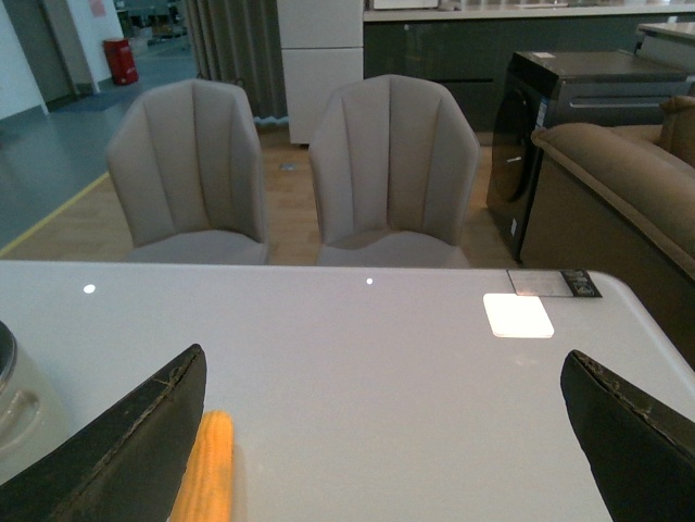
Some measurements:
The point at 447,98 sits 1.10 m from the camera.
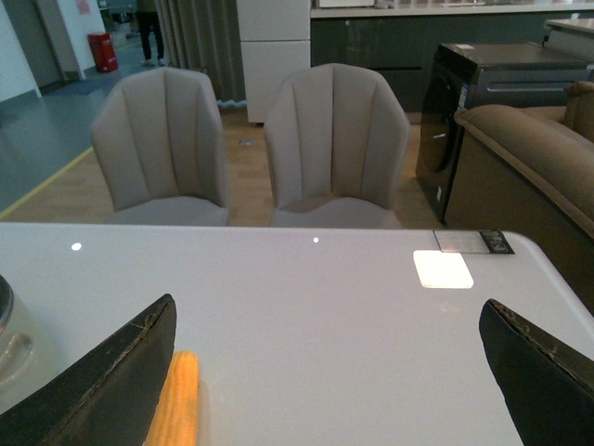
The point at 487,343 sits 0.10 m from the camera.
